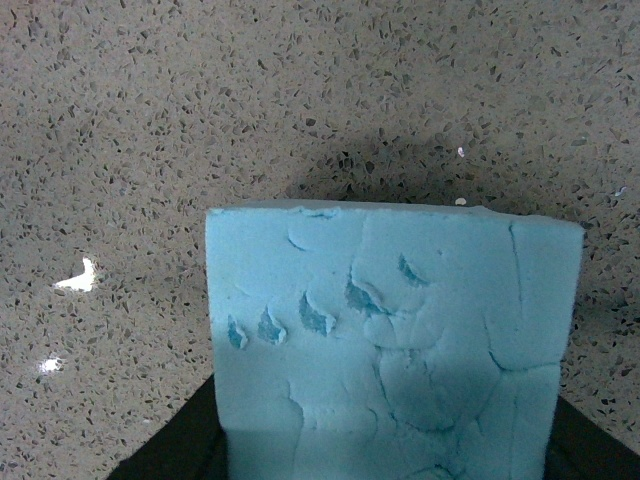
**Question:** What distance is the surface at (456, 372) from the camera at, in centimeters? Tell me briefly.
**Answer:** Relative to the camera, the surface at (456, 372) sits at a depth of 6.2 centimeters.

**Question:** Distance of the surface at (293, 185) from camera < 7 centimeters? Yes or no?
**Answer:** No.

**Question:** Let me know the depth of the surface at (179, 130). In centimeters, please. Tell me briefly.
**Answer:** Looking through the camera, the surface at (179, 130) is about 12.9 centimeters away.

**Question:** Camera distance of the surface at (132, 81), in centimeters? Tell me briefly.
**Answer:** The distance between the lens and the surface at (132, 81) is 13.0 centimeters.

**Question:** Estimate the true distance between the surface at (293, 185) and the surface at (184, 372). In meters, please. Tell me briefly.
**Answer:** distance from the surface at (293, 185) to the surface at (184, 372) is roughly 0.075 meters

